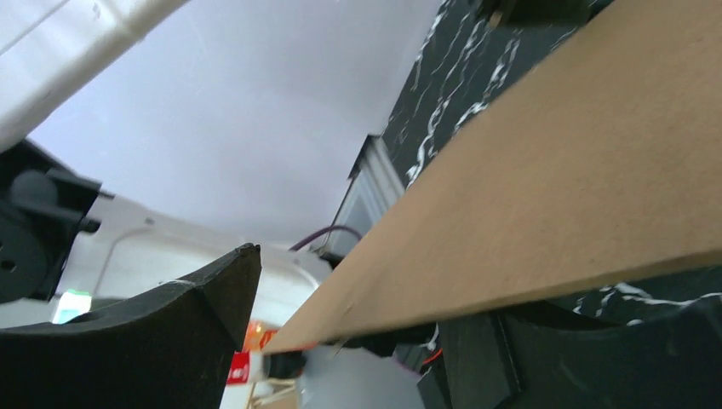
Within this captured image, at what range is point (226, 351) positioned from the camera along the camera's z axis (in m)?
0.11

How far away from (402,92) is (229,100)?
0.791ft

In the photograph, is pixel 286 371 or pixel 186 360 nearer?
pixel 186 360

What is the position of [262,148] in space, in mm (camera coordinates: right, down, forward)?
(-151, -91, 563)

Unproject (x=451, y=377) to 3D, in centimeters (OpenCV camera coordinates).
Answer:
(2.9, 5.4, 11.7)

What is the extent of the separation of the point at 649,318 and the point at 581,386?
0.752ft

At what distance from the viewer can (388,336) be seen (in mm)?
356

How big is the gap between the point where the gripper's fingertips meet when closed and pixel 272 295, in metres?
0.18

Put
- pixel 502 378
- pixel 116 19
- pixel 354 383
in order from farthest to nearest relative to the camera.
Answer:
pixel 354 383 > pixel 116 19 > pixel 502 378

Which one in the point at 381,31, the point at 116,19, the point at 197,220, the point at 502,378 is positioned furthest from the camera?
the point at 197,220

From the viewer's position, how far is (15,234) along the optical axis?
202 millimetres

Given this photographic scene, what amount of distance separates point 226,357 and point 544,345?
0.302ft

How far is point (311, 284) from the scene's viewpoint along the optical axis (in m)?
0.32

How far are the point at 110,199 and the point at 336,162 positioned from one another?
38.7cm

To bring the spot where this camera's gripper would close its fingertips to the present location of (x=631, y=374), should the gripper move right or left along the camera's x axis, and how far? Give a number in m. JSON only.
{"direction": "right", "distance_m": 0.041}

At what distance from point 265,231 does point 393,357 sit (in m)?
0.34

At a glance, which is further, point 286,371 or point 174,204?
point 286,371

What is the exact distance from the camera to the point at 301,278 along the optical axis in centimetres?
31.6

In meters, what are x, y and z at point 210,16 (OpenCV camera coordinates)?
(-0.176, -0.223, 0.426)

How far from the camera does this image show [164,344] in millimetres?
77

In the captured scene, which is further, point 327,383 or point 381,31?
point 327,383

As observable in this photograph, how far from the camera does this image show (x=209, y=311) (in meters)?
0.10

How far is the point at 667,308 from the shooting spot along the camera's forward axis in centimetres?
22.0

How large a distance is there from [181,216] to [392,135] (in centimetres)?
37.1

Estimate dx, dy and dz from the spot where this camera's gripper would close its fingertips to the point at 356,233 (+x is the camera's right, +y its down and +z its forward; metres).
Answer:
(-0.001, 0.025, 0.467)

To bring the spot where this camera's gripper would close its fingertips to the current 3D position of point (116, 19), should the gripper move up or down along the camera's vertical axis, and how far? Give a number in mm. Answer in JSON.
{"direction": "up", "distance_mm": 117}

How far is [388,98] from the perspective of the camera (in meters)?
0.55
